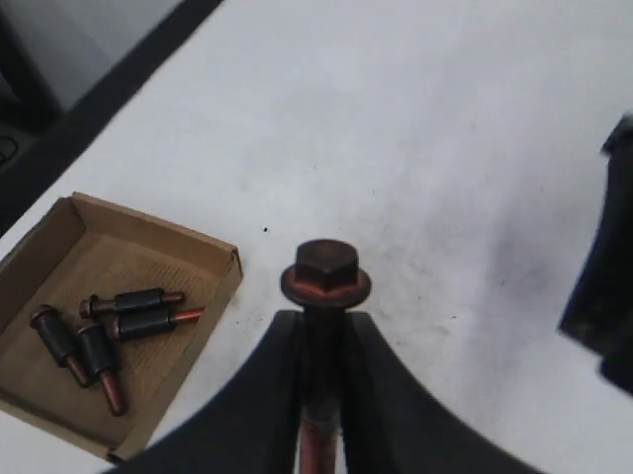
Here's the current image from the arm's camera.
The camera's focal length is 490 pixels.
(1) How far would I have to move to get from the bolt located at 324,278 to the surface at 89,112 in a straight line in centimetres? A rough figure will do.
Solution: 49
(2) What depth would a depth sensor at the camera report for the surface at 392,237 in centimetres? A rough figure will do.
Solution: 41
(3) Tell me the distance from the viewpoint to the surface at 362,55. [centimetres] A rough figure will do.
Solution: 55
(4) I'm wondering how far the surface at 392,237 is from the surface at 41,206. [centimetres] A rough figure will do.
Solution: 31
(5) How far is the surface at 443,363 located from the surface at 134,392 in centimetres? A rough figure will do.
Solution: 22
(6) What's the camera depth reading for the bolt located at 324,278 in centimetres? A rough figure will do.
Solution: 10
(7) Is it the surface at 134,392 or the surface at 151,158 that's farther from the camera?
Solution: surface at 151,158
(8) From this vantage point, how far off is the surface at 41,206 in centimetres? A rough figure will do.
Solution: 44
